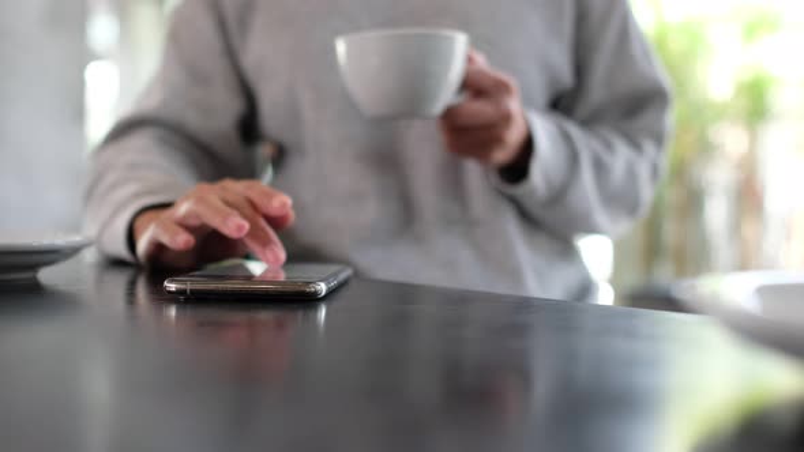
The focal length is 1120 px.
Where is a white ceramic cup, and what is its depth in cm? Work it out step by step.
Location: (402, 70)
Edges: (341, 71), (465, 68)
Apparent size = sqrt((465 - 341)**2 + (71 - 68)**2) = 124 px
Real size ~ 8.5 cm
Distance from the camera = focal length * real size / apparent size = 1120 * 8.5 / 124 = 76.8 cm
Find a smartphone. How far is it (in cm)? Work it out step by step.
Location: (260, 281)
Edges: (165, 283), (350, 275)
Apparent size = sqrt((350 - 165)**2 + (283 - 275)**2) = 185 px
Real size ~ 9.9 cm
Distance from the camera = focal length * real size / apparent size = 1120 * 9.9 / 185 = 59.9 cm
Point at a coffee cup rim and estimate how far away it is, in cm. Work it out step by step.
Location: (405, 31)
Edges: (338, 36), (465, 31)
Apparent size = sqrt((465 - 338)**2 + (36 - 31)**2) = 127 px
Real size ~ 8.6 cm
Distance from the camera = focal length * real size / apparent size = 1120 * 8.6 / 127 = 75.8 cm
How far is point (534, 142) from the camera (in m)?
0.886
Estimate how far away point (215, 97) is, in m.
1.007
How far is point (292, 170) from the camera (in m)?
0.999
